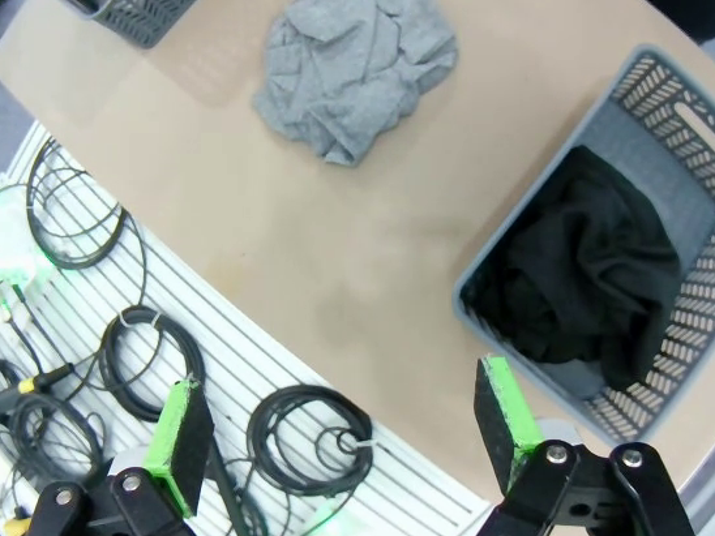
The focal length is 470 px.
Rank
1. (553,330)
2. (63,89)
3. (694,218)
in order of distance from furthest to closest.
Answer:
1. (63,89)
2. (694,218)
3. (553,330)

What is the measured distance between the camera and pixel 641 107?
415mm

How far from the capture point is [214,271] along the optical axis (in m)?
0.514

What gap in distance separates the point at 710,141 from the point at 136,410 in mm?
837

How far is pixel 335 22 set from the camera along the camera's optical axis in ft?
1.474

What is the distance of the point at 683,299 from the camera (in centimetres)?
41.4

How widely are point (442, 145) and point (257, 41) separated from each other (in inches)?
9.74

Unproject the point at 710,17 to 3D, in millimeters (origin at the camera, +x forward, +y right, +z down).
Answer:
(464, 493, -354)

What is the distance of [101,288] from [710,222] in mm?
857

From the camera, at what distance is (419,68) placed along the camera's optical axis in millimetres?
453

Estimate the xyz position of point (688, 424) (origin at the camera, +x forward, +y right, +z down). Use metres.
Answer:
(0.443, 0.389, 0.185)

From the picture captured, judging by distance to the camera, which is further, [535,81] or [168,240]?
[168,240]

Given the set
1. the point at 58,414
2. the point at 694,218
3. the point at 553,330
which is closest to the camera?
the point at 553,330

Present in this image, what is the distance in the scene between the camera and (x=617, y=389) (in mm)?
382

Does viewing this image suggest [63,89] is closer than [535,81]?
No

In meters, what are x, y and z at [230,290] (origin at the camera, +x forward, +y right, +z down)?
(0.511, -0.140, 0.024)

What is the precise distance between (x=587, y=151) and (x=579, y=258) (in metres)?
0.141

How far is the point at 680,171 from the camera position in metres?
0.436

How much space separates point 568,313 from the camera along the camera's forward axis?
33.8 centimetres

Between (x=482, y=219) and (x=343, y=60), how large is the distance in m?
0.217

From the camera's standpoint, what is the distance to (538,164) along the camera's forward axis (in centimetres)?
46.4

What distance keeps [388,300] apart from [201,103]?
1.020 feet

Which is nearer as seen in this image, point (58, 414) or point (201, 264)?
point (201, 264)
